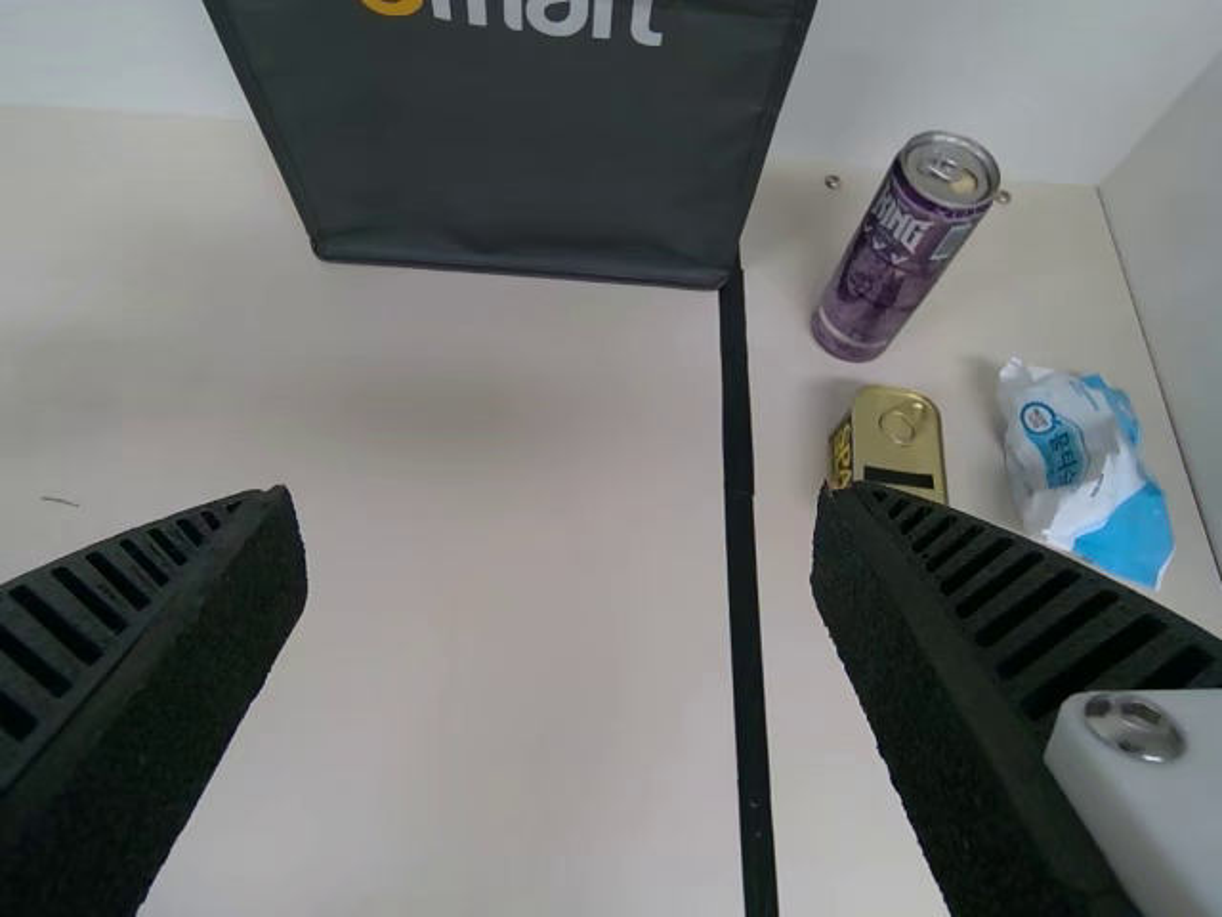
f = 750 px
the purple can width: 5.3 centimeters.
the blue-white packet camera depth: 42.2 centimeters.
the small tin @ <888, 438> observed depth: 44.8 centimeters.
